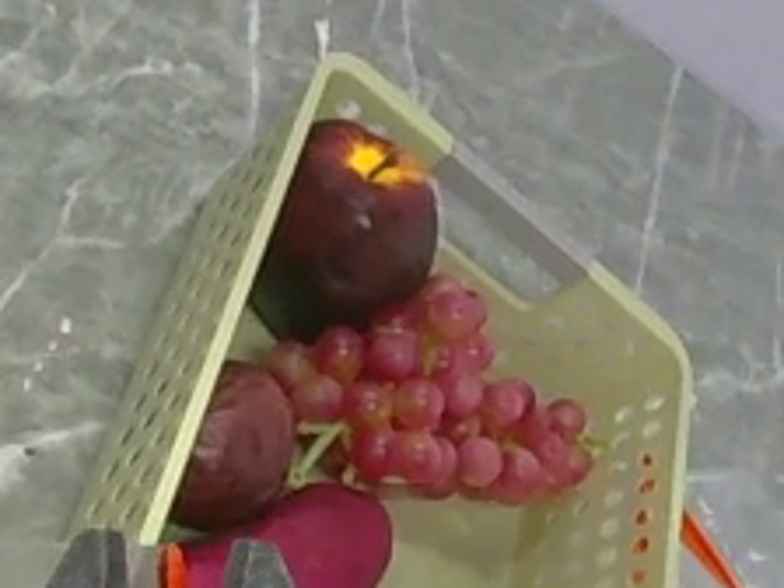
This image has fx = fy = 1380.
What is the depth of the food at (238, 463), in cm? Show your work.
Physical span ≈ 5.3 cm
Edges: (218, 526), (269, 373)
Span in pixels = √((269 - 218)² + (526 - 373)²) = 161 px
Depth = focal length × physical span / span in pixels = 1380 × 5.3 / 161 = 45.4 cm
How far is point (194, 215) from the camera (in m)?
0.55
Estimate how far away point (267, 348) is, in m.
0.53
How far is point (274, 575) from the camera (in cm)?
13.5
